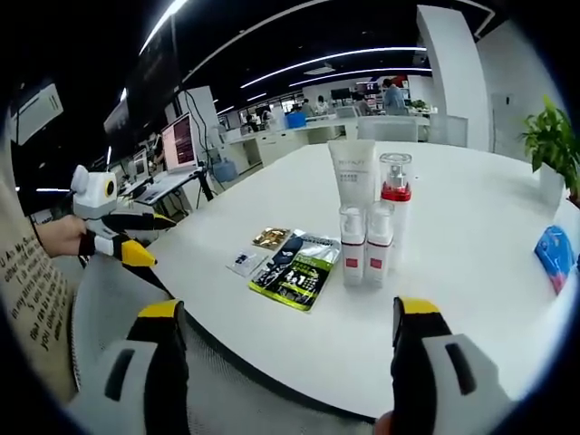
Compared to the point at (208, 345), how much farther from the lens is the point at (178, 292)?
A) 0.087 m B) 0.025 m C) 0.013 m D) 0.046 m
A) 0.087 m
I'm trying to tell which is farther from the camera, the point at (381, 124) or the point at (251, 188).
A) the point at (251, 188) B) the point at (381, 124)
B) the point at (381, 124)
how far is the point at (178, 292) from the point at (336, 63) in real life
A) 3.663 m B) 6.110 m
B) 6.110 m
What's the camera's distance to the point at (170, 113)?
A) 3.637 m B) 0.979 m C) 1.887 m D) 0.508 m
A) 3.637 m
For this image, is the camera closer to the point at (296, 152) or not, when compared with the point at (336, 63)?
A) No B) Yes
B) Yes
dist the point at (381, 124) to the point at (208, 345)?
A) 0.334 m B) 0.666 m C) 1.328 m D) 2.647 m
C) 1.328 m
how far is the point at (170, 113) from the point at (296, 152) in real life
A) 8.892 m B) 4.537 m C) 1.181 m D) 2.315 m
B) 4.537 m
